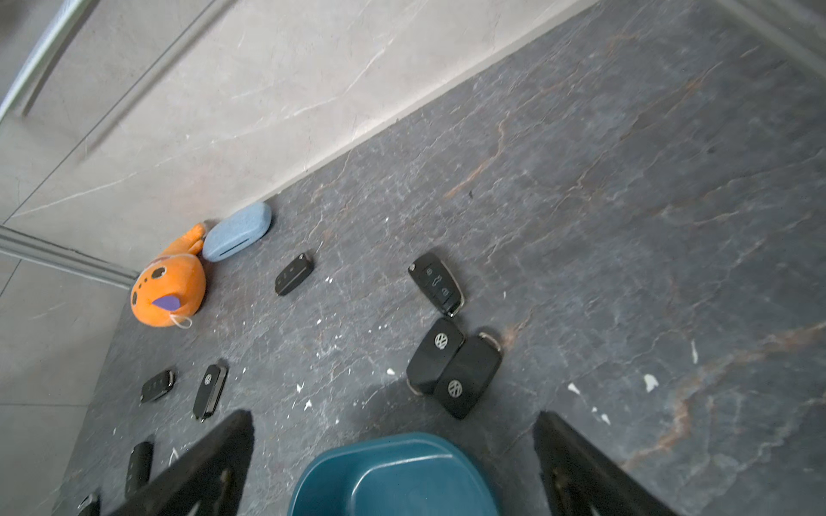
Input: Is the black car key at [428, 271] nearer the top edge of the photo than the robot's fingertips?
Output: Yes.
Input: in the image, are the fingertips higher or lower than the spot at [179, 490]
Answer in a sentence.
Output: The fingertips are higher in the image.
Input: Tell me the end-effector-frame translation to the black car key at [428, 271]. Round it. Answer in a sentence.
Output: Move 3 cm to the right, 6 cm down and 20 cm forward.
